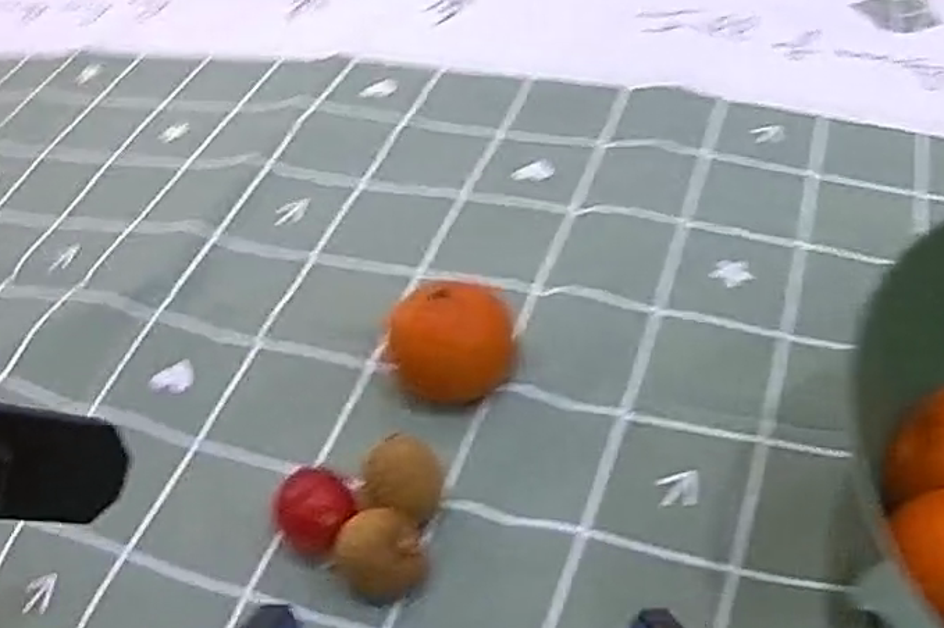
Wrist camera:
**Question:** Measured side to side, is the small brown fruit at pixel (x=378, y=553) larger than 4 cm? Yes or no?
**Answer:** no

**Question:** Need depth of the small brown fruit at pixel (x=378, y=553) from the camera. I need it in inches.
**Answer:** Its depth is about 11.8 in.

